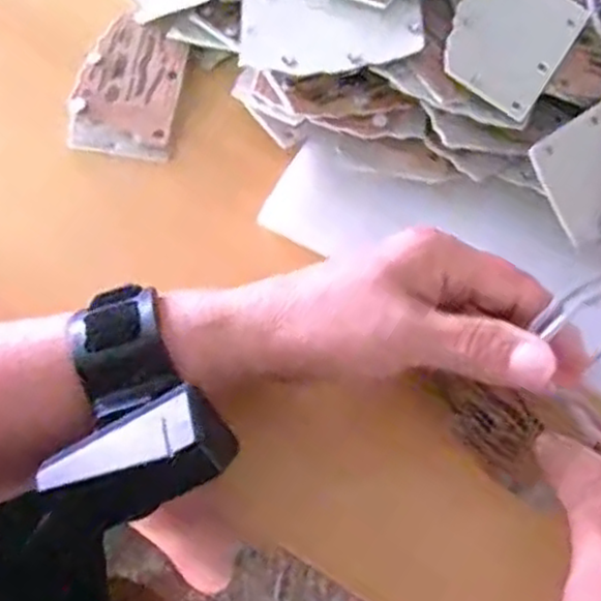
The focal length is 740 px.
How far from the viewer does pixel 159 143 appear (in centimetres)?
38.3

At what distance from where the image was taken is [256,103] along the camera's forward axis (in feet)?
1.209

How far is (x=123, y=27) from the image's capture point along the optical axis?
407mm

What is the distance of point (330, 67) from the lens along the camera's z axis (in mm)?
346

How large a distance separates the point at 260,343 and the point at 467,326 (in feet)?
0.255

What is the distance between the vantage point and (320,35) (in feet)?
1.149

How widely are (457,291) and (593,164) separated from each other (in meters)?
0.123

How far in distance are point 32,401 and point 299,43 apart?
7.87 inches

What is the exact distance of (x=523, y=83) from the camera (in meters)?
0.354

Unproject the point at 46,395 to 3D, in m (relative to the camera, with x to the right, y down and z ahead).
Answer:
(-0.098, 0.037, 0.286)

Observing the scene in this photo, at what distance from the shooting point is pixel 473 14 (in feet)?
1.194

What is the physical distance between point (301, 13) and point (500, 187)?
4.94 inches

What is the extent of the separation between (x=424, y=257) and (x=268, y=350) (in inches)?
2.73

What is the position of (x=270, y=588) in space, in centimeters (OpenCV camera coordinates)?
(-4.0, 38.0, 96.6)

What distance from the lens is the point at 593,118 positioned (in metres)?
0.364

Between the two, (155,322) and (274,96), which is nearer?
(155,322)

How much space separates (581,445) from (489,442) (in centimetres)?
4.4

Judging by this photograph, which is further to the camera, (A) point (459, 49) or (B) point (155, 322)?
(A) point (459, 49)

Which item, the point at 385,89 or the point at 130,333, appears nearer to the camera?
the point at 130,333

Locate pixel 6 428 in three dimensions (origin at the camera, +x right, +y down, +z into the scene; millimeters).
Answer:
(-113, 49, 283)

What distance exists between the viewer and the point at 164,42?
400 mm
